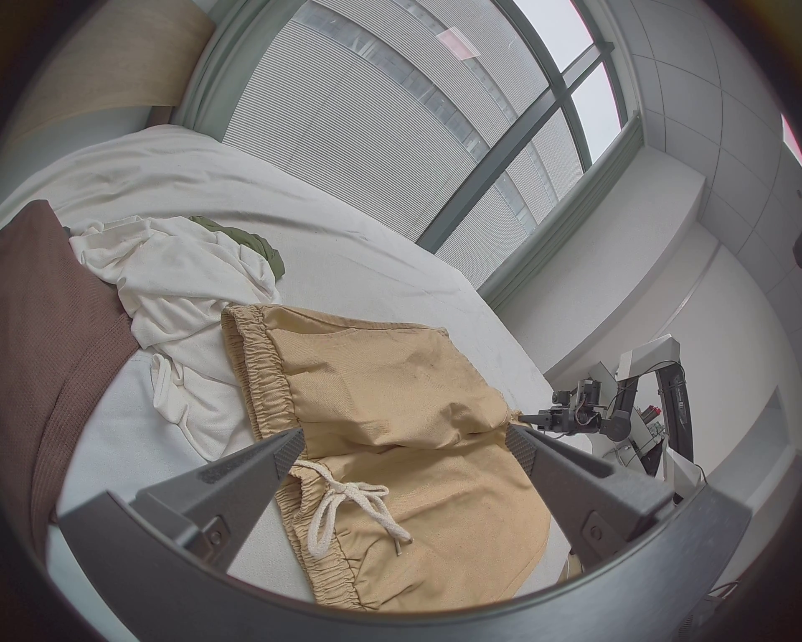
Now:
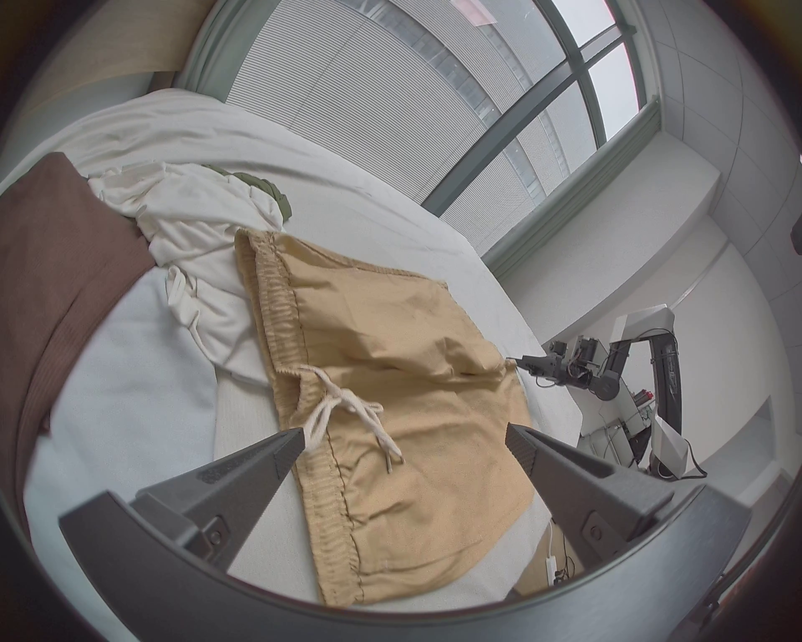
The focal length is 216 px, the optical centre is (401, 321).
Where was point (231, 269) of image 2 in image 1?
[219, 353]
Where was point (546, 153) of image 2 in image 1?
[535, 183]
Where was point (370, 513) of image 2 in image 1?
[383, 600]
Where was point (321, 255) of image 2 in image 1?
[316, 321]
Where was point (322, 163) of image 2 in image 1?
[317, 207]
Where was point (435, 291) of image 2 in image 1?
[435, 341]
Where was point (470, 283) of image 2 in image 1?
[470, 324]
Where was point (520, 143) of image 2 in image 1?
[508, 174]
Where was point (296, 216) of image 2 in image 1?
[289, 273]
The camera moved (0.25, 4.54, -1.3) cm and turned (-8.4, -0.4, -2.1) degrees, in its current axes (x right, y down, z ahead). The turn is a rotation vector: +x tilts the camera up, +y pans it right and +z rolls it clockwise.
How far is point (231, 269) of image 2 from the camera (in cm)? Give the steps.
Same point in image 1: (219, 353)
Lens distortion: too large to triangulate
Depth by eye ≈ 15.6 cm
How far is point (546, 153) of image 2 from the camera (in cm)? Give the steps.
Same point in image 1: (535, 183)
Lens distortion: too large to triangulate
Depth by eye ≈ 113.6 cm
